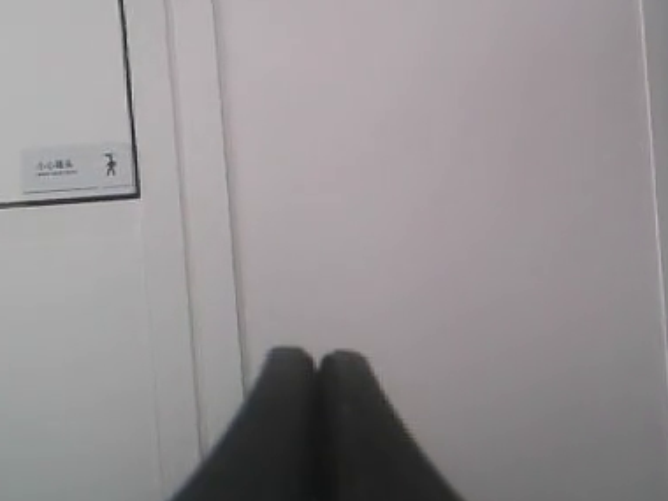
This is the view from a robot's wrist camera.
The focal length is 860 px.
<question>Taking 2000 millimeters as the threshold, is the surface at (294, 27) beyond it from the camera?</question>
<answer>no</answer>
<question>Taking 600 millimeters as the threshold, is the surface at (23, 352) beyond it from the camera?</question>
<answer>yes</answer>
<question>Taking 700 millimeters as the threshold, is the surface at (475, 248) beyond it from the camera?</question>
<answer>yes</answer>
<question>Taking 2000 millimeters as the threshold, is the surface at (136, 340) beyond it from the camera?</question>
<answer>no</answer>
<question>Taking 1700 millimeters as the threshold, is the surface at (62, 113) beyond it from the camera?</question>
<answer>no</answer>
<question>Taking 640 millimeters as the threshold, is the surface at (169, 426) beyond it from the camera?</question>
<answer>yes</answer>
